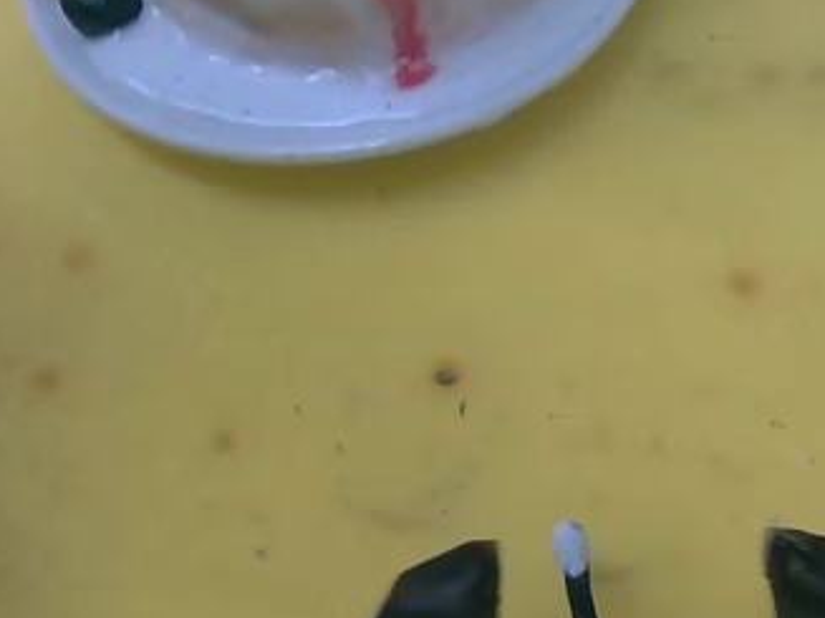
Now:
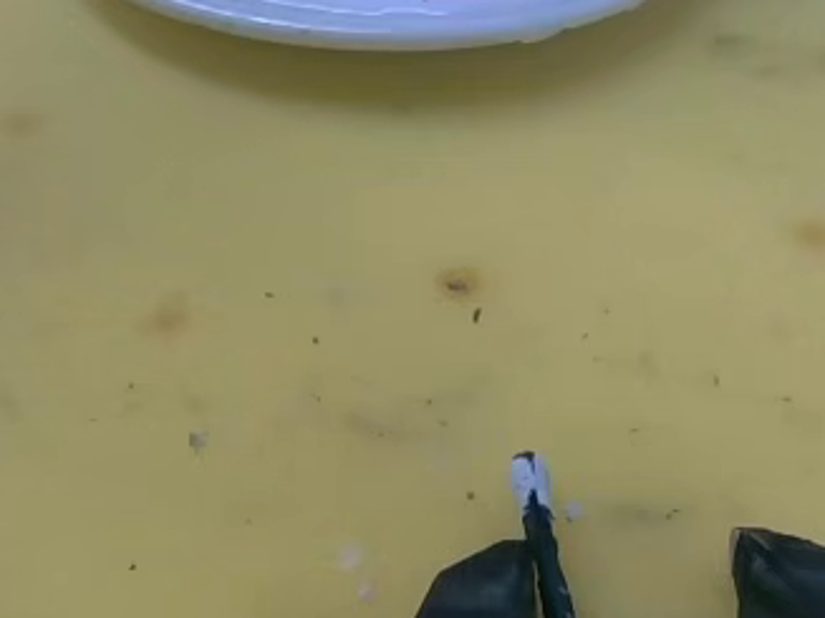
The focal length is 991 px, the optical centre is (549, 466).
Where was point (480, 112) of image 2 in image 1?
[451, 190]
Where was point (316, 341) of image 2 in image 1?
[339, 447]
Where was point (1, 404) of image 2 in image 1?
[112, 534]
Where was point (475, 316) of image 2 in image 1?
[461, 408]
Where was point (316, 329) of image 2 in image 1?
[338, 436]
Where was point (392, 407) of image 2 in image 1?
[404, 501]
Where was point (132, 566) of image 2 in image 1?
out of view
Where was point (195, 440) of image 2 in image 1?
[258, 550]
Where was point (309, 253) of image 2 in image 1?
[323, 362]
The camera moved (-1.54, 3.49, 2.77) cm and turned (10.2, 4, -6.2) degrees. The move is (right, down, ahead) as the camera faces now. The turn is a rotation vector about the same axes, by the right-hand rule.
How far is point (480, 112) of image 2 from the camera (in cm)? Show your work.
Same point in image 1: (451, 190)
Lens distortion: small
Corrected for the turn = (451, 190) rotated by (-10.2, -4, 6.2) degrees = (405, 359)
Shift in y = 359 − 112 = 247 px
Pixels from centre = 359 − 466 = -107 px
Depth = (focal length × move down − pixels from centre × move ahead) ÷ shift = (991 × 3.49 − (-107) × 2.77) ÷ 247 = (3458.59 − (-296.39)) ÷ 247 = 3754.98 ÷ 247 = 15.2 cm
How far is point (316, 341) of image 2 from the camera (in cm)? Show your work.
Same point in image 1: (339, 447)
Lens distortion: small
Corrected for the turn = (339, 447) rotated by (-10.2, -4, 6.2) degrees = (257, 598)
Shift in y = 598 − 341 = 257 px
Pixels from centre = 598 − 466 = 132 px
Depth = (focal length × move down − pixels from centre × move ahead) ÷ shift = (991 × 3.49 − 132 × 2.77) ÷ 257 = (3458.59 − 365.64) ÷ 257 = 3092.95 ÷ 257 = 12.0 cm
